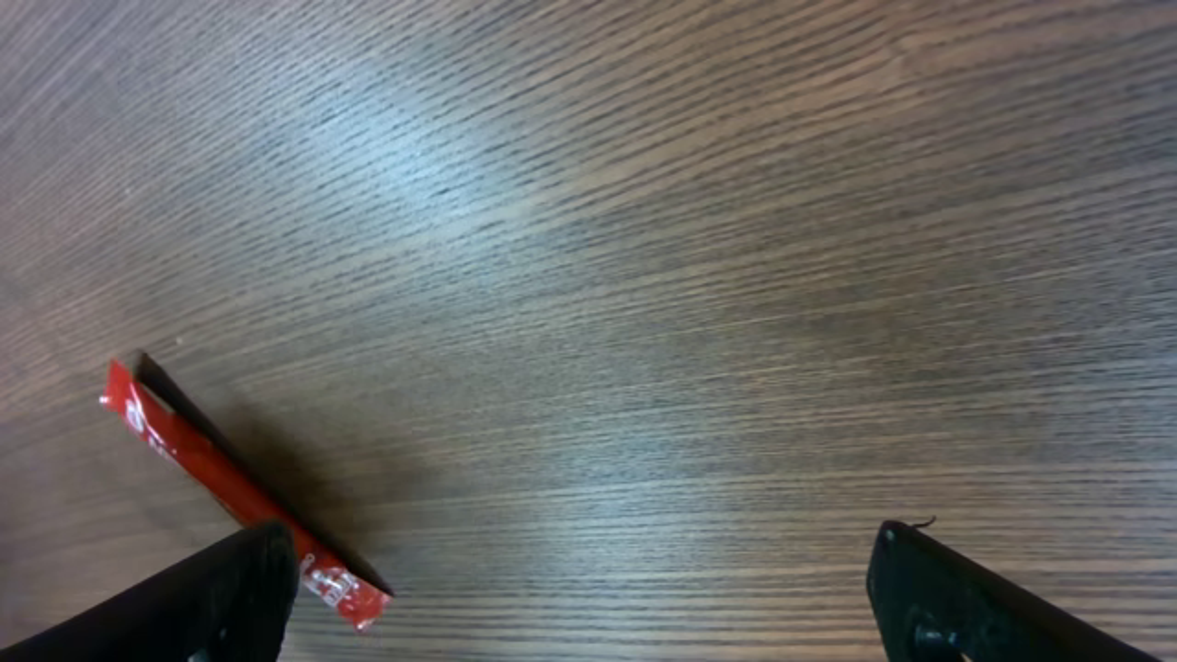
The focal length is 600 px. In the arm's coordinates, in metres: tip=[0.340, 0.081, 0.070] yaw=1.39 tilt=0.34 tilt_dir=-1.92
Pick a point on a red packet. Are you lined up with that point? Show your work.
Red packet: pixel (160, 429)
Spot straight below the gripper: (680, 357)
Gap right in the image ≈ -0.218 m
Gap up in the image ≈ -0.063 m
Image right, in the arm's axes = (cos(yaw), sin(yaw)) = (cos(1.39), sin(1.39)) = (0.180, 0.984)
Image up, in the arm's axes = (-sin(yaw), cos(yaw)) = (-0.984, 0.180)
Move = gap right × image right + gap up × image up = -0.218 × (0.180, 0.984) + (-0.063) × (-0.984, 0.180) = (0.023, -0.226) m
Target = tip + move = (0.340, 0.081) + (0.023, -0.226) = (0.363, -0.145) m
Distance to move = √(0.023² + (-0.226)²) = 0.227 m
Lined up (within 0.02 m)? 0.227 ≥ 0.02, so no
